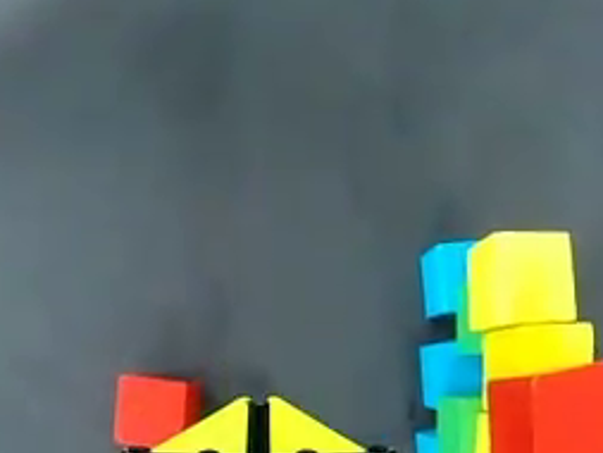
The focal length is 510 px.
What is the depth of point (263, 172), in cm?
25.6
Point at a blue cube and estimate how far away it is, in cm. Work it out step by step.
Position in the image: (444, 263)
Edge pixels: (446, 244), (446, 313)
Apparent span = 313 - 244 = 69 px
True span ≈ 3.0 cm
Depth = focal length × true span / apparent span = 510 × 3.0 / 69 = 22.2 cm
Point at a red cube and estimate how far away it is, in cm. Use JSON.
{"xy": [556, 423], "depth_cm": 10.7}
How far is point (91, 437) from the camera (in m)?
0.218
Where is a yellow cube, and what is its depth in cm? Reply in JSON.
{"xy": [518, 268], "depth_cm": 14.9}
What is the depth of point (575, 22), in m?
0.283
